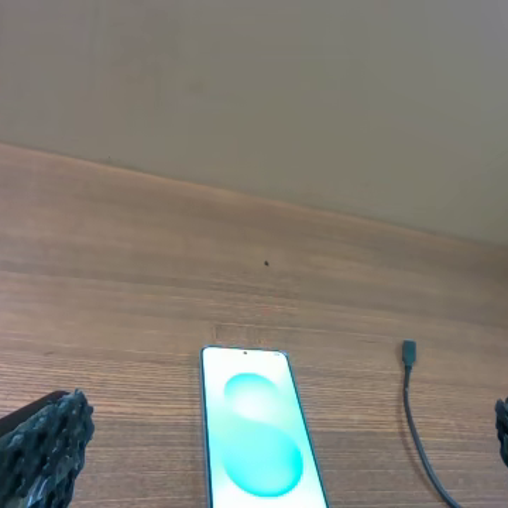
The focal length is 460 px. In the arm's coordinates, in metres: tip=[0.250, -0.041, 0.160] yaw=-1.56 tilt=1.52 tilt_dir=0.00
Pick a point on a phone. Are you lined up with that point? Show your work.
Phone: at (258, 432)
Going straight down, the gripper lands: below the image
Offset right in the image ≈ 0.026 m
Offset up in the image ≈ 0.137 m
Image right, in the arm's axes = (cos(yaw), sin(yaw)) = (cos(-1.56), sin(-1.56)) = (0.011, -1.000)
Image up, in the arm's axes = (-sin(yaw), cos(yaw)) = (1.000, 0.011)
Move = offset right × image right + offset up × image up = 0.026 × (0.011, -1.000) + 0.137 × (1.000, 0.011) = (0.137, -0.024) m
Target = tip + move = (0.250, -0.041) + (0.137, -0.024) = (0.387, -0.065) m
Length of the move = √(0.137² + (-0.024)²) = 0.139 m
Lined up (within 0.02 m)? 0.139 ≥ 0.02, so no
